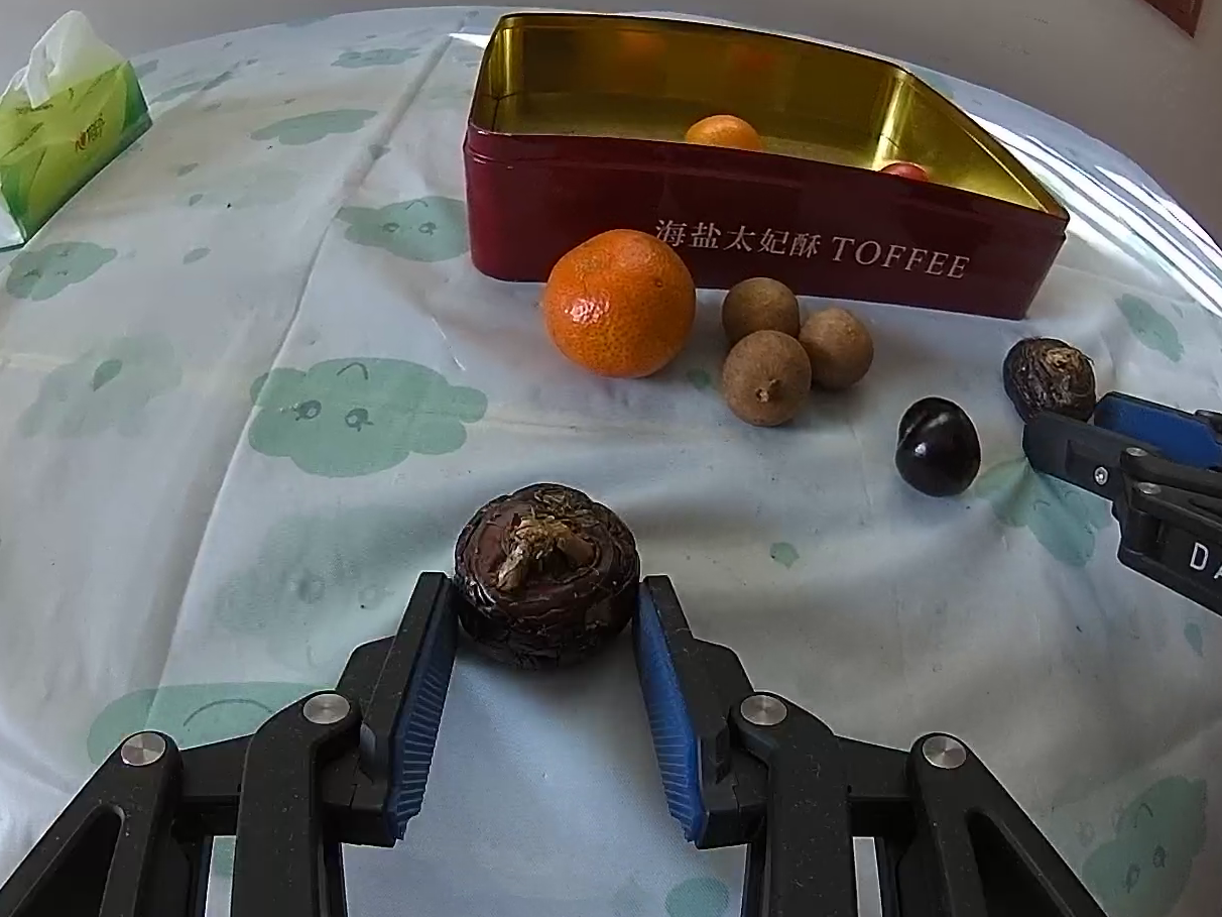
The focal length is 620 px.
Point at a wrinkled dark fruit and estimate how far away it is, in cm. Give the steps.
Pixel: (546, 564)
Opposite edges: (457, 586), (639, 564)
Size in the image = sqrt((639 - 457)^2 + (586 - 564)^2) = 183 px
Physical size: about 3.5 cm
Distance = focal length * physical size / size in the image = 620 * 3.5 / 183 = 11.9 cm
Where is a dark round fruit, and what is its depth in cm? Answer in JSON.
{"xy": [939, 445], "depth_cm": 13.6}
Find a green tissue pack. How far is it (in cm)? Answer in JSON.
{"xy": [76, 104], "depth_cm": 24.5}
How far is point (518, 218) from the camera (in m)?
0.183
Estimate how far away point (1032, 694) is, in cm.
10.9
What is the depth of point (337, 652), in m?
0.121
